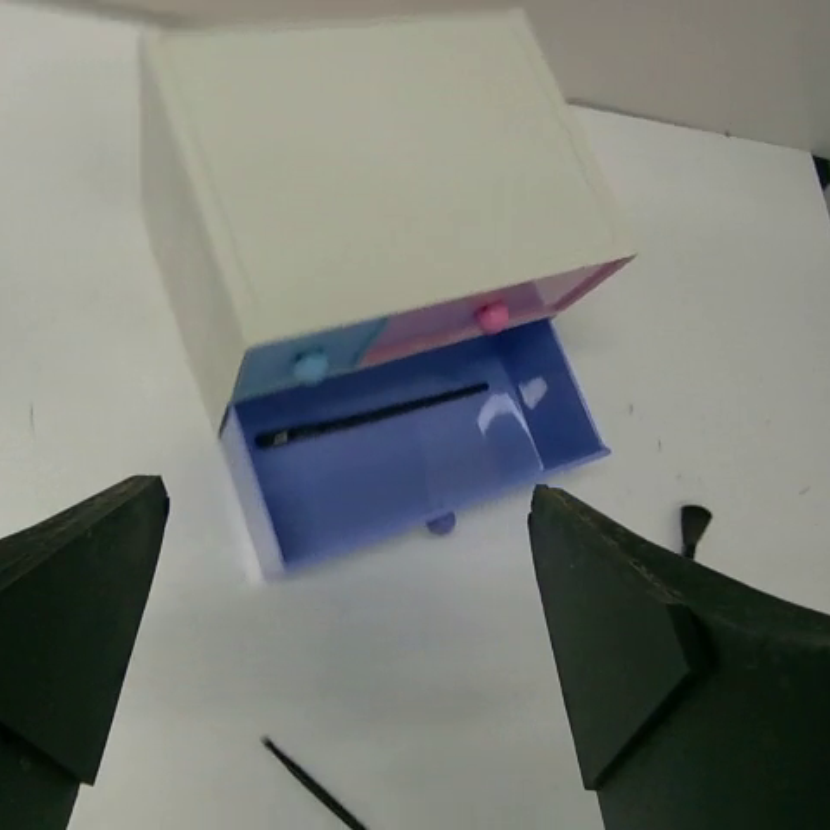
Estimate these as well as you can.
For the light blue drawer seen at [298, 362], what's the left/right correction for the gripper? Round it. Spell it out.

left by three centimetres

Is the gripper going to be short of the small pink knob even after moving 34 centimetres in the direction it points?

no

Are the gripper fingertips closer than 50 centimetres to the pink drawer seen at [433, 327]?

yes

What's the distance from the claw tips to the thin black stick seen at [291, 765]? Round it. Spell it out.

thirty-one centimetres

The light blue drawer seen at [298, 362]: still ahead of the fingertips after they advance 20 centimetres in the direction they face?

no

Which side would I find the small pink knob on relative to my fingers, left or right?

right

